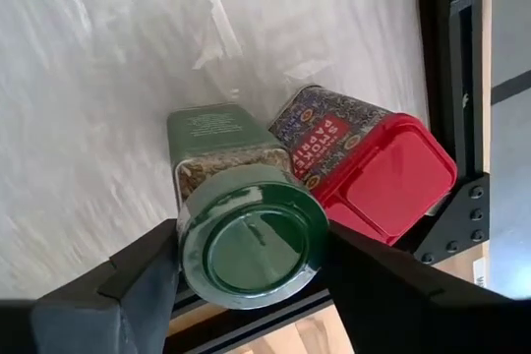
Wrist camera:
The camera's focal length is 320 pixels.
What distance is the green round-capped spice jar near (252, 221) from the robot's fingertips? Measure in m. Estimated at 0.022 m.
